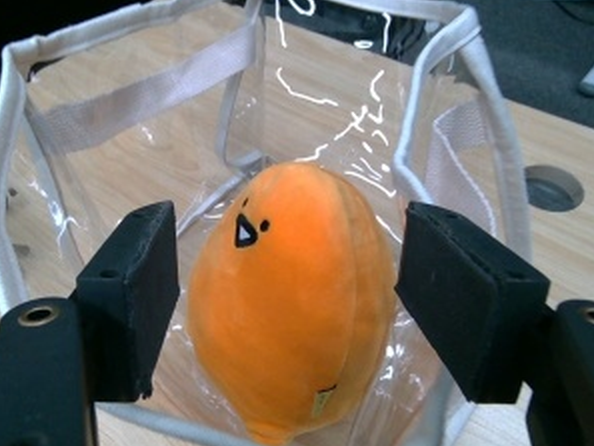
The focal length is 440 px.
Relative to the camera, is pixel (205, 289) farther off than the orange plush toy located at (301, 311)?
yes
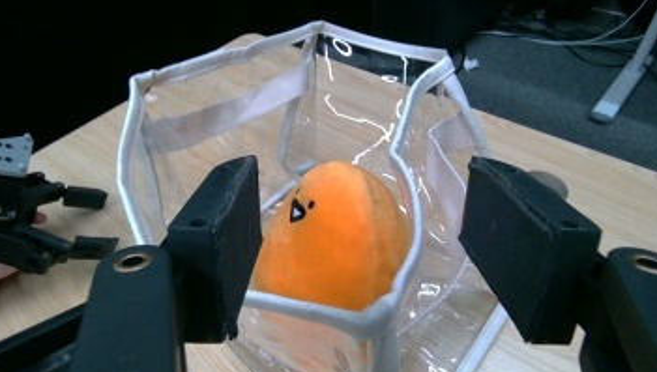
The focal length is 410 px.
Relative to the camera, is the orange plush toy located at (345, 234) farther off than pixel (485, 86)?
no
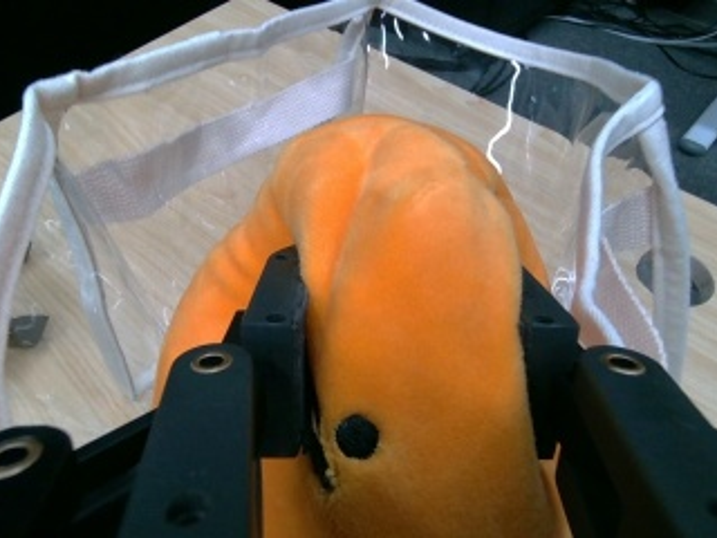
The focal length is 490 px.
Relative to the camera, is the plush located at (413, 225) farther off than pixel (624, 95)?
no
